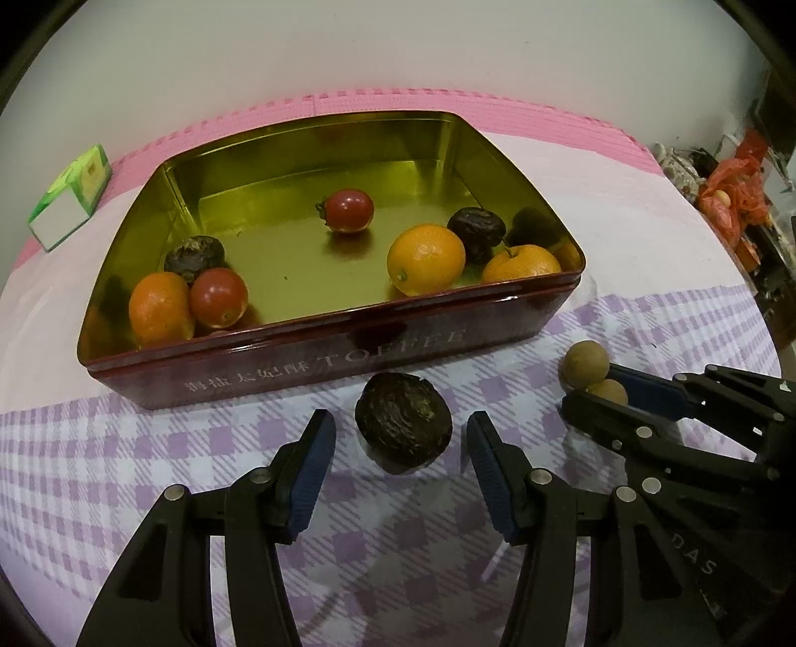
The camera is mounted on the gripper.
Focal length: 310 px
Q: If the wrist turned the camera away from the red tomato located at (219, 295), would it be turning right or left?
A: right
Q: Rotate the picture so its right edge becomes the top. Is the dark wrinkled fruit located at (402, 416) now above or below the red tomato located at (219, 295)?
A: above
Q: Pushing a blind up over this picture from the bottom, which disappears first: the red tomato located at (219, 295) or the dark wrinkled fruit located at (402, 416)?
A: the dark wrinkled fruit
